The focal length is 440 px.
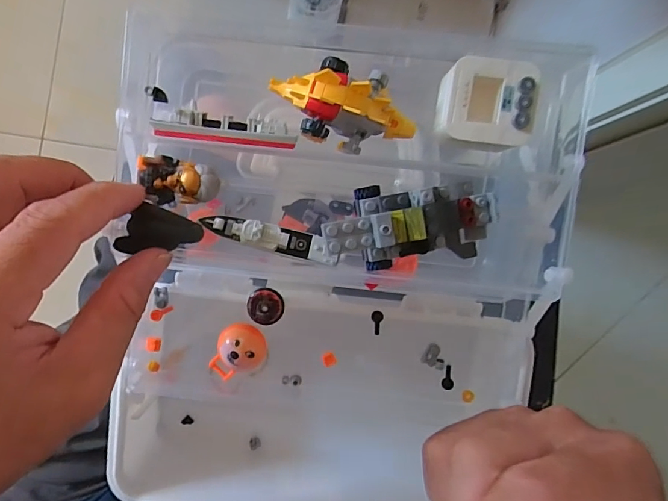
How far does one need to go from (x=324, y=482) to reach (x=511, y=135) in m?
0.28

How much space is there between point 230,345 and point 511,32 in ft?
1.89

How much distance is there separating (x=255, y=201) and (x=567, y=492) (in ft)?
0.68

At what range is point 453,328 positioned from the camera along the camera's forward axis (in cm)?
31.8

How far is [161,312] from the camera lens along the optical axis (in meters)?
0.27

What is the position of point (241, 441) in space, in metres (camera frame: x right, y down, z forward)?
(-0.077, 0.158, 0.358)

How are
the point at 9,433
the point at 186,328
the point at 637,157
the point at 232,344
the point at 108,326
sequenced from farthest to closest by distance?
the point at 637,157, the point at 186,328, the point at 232,344, the point at 108,326, the point at 9,433

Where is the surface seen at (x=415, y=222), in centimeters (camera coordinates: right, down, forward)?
(3.9, -1.3, 21.4)

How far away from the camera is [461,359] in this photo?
0.32m

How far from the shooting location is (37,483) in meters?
0.34

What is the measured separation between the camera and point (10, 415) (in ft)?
0.49

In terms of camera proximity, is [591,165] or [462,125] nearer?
[462,125]

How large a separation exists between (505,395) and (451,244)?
123mm

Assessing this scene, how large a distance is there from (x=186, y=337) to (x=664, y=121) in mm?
562

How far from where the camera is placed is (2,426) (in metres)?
0.15

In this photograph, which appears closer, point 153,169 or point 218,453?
point 153,169

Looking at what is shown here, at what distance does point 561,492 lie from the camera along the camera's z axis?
0.565ft

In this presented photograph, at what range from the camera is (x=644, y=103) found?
49.5cm

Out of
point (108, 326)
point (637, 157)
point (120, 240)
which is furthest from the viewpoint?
point (637, 157)

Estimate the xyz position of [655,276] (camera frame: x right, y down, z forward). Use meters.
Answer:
(0.666, 0.055, 0.970)

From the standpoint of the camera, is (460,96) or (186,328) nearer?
(460,96)

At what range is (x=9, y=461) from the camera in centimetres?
15.4

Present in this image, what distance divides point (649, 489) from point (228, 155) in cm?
29.5
